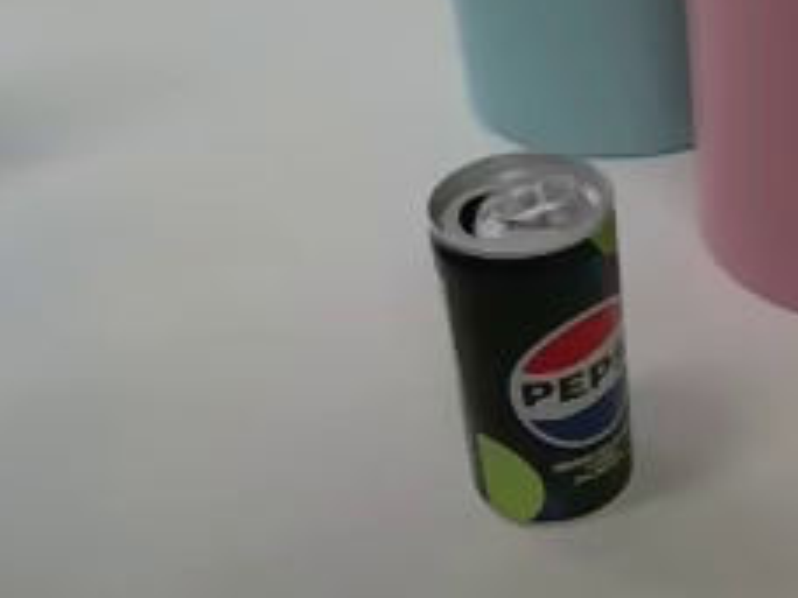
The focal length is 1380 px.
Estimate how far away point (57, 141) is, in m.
0.640
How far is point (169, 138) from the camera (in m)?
0.635
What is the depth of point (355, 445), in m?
0.459
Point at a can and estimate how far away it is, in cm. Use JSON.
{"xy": [530, 274], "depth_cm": 36.3}
